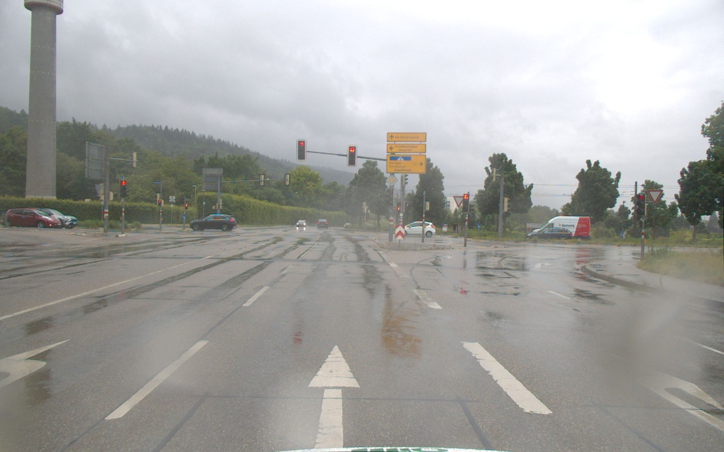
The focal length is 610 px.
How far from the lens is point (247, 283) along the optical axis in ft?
45.4

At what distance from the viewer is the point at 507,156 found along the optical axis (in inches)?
2864

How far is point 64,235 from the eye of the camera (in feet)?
123

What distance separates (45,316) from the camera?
9.20 meters

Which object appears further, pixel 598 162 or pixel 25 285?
pixel 598 162

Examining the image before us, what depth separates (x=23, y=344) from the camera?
7.17 m

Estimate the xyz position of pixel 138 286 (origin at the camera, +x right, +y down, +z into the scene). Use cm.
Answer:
(-488, 130, 1297)

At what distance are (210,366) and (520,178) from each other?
69.5 metres

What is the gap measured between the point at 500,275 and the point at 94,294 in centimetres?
1180

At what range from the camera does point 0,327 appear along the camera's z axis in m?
8.16

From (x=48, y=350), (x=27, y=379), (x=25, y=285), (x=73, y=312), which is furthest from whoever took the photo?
(x=25, y=285)

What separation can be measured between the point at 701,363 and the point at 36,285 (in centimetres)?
1246

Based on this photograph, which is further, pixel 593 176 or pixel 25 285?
pixel 593 176

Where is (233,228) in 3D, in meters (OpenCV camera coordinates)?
(-13.55, 0.57, 61.35)

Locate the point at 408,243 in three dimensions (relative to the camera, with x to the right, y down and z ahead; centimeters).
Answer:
(241, 120, 3615)

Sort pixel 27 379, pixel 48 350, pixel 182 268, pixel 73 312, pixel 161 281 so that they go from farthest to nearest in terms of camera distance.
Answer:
pixel 182 268 > pixel 161 281 > pixel 73 312 > pixel 48 350 > pixel 27 379

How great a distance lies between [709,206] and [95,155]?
62150mm

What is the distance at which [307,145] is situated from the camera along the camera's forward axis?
39.9 meters

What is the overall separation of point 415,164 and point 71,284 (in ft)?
95.0

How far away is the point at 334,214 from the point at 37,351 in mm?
33446

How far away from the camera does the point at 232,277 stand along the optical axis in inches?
602

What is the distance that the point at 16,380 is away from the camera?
18.6ft
